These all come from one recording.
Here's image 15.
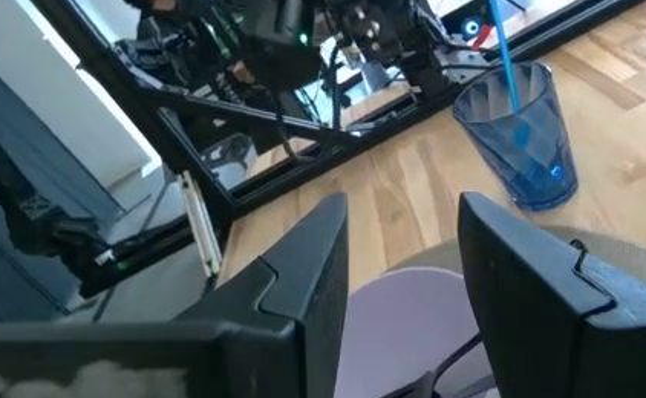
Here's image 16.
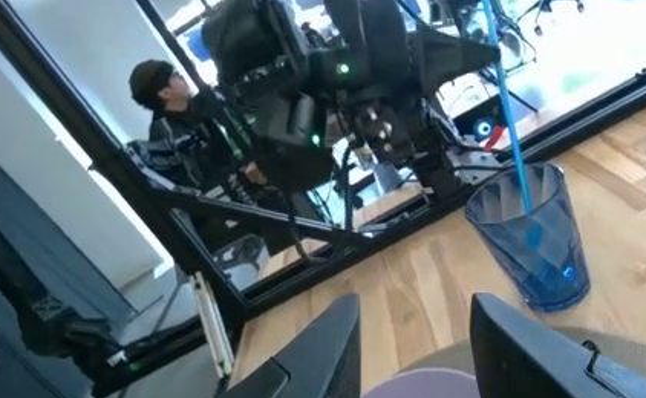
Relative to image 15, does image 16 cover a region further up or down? up
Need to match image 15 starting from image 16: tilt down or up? down
